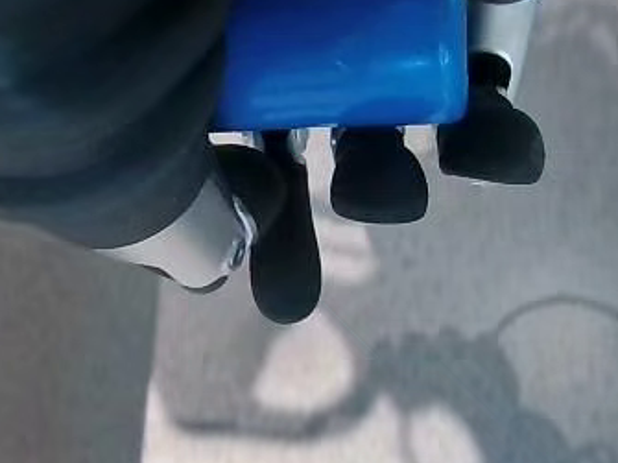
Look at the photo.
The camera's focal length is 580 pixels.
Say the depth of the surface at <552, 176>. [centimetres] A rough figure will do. Roughly 40 centimetres from the viewpoint.
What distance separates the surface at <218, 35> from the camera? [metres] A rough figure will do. I'd estimate 0.08 metres.
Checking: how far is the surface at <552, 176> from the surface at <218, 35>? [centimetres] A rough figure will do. About 37 centimetres apart.
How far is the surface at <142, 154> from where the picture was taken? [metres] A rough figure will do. Depth: 0.07 metres.
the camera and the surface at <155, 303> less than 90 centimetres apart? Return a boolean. True
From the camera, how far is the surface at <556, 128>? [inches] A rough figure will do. The camera is 16 inches from the surface at <556, 128>.
